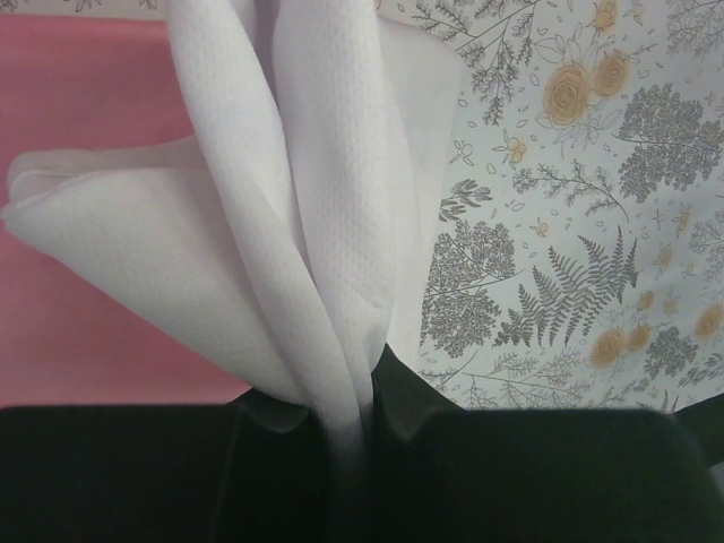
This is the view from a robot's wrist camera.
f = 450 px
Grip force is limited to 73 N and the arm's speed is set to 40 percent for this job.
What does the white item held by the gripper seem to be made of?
It seems to be made of soft fabric.
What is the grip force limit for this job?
73 N
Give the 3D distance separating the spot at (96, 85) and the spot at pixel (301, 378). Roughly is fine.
18 cm
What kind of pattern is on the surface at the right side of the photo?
Flowers, leaves and ferns
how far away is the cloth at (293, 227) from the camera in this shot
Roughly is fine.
10 cm
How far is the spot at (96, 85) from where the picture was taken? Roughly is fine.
20 cm
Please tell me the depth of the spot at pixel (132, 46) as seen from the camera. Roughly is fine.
20 cm
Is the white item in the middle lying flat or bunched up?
It is bunched up and pinched into folds.
